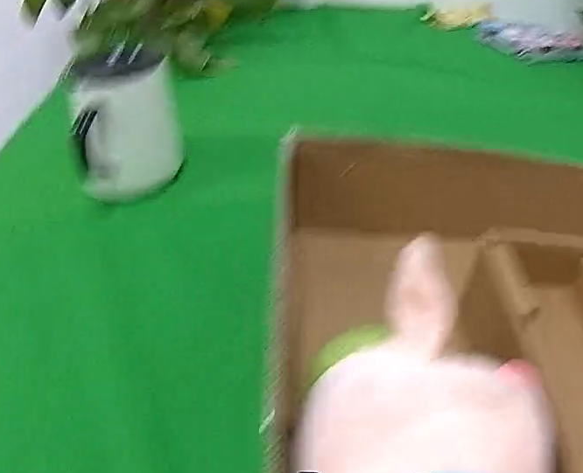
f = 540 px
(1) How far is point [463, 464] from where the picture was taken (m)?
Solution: 0.142
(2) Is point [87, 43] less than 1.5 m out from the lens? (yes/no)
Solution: yes
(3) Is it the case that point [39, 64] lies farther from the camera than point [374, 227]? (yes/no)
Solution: yes
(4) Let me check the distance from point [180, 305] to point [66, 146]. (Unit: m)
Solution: 0.309
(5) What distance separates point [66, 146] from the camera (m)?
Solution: 0.554
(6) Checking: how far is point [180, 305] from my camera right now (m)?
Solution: 0.348
